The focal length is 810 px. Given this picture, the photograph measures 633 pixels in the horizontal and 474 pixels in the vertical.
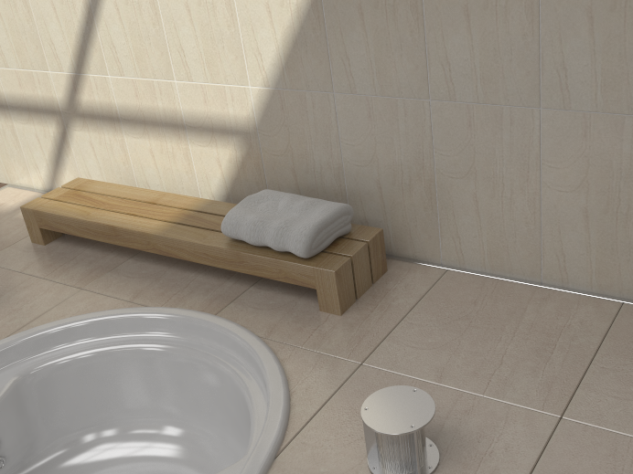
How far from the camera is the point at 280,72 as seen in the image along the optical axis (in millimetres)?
2372

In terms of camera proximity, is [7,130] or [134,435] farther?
[7,130]

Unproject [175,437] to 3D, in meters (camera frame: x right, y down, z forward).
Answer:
(-0.41, 0.58, 2.38)

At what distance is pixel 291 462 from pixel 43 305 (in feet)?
3.63

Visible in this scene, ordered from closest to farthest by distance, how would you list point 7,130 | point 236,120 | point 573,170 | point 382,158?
point 573,170, point 382,158, point 236,120, point 7,130

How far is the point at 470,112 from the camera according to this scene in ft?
6.83

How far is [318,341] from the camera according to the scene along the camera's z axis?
209cm

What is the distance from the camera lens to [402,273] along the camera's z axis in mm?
2343

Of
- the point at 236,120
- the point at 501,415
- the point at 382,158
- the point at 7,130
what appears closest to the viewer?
the point at 501,415

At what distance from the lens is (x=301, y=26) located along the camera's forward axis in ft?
7.41

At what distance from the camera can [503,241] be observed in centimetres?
220

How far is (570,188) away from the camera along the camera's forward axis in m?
2.02

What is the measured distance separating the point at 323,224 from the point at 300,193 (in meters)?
0.37

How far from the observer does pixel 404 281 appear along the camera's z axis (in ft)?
7.55

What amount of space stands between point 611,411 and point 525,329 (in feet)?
1.17

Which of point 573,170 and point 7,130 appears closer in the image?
point 573,170

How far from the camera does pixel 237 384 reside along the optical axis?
6.83ft

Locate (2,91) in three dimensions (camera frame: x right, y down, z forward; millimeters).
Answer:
(-1198, -555, 3168)

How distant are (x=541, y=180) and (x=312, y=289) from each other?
72 centimetres

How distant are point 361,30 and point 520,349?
3.05 ft

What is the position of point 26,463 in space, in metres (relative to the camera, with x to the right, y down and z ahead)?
(-0.81, 0.64, 2.32)

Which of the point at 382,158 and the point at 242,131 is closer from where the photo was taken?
the point at 382,158

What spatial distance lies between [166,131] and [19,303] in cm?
73
